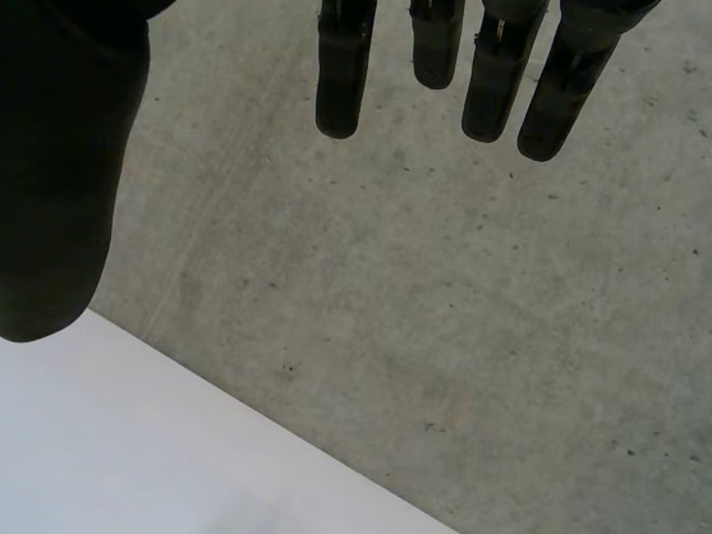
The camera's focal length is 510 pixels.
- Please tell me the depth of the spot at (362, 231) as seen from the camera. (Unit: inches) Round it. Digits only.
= 26
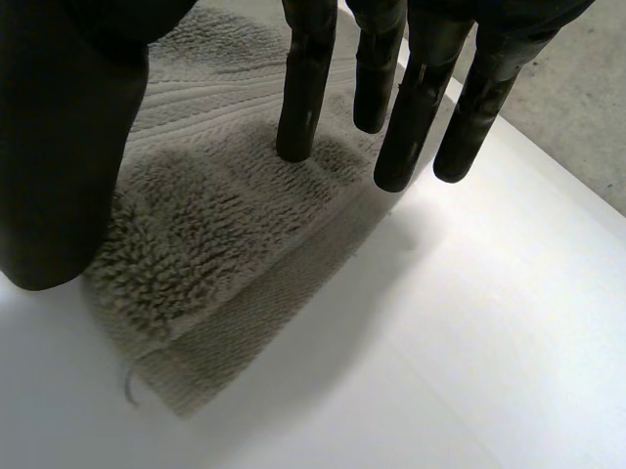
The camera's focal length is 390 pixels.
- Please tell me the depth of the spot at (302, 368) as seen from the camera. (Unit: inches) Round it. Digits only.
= 4
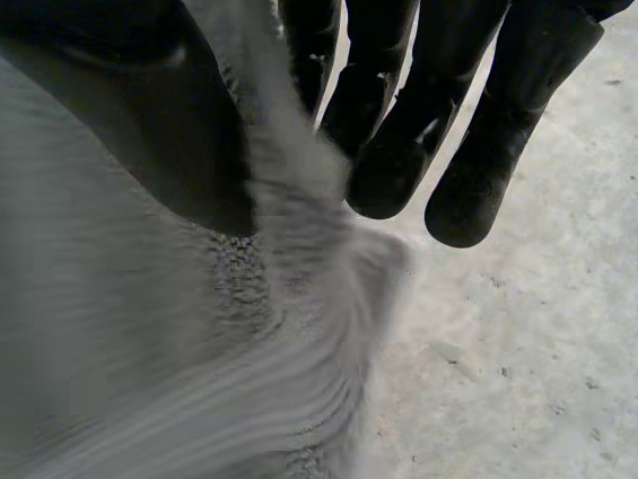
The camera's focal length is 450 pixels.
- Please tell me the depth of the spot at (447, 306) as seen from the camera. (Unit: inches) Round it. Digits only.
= 22
